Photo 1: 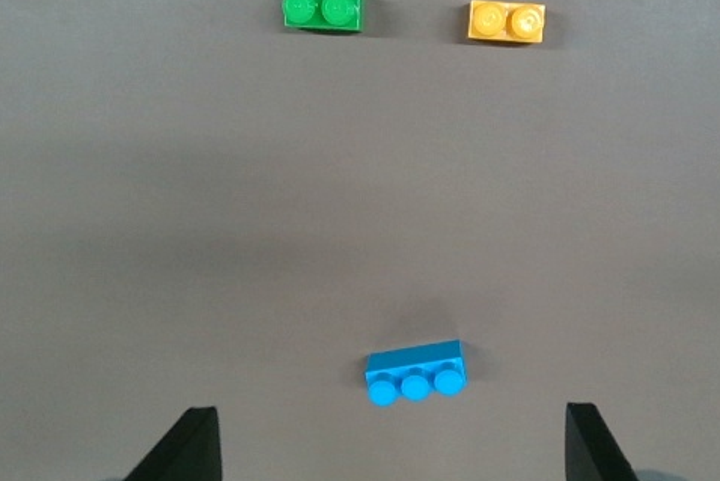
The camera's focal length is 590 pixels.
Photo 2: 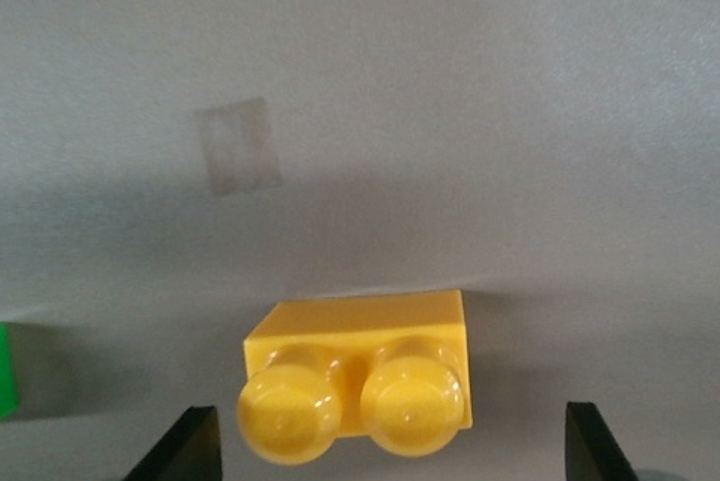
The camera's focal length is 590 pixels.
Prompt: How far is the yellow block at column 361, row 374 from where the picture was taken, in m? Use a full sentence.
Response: The camera's distance to the yellow block at column 361, row 374 comes out to 0.160 m.

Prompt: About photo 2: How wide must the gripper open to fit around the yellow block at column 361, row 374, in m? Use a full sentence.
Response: The real width of the yellow block at column 361, row 374 is roughly 0.060 m.

